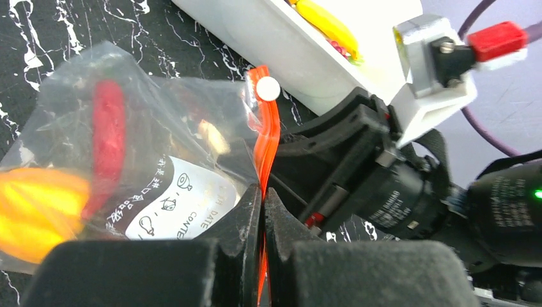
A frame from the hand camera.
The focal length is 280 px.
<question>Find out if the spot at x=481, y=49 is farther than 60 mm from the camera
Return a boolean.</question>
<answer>True</answer>
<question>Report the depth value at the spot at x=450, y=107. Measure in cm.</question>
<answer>15.1 cm</answer>
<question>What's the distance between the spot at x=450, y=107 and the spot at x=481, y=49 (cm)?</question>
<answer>3.1 cm</answer>
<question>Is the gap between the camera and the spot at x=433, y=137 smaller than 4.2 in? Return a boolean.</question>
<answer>False</answer>
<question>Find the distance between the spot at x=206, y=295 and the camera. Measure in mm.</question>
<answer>33 mm</answer>
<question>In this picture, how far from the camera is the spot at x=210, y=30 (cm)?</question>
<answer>41.4 cm</answer>
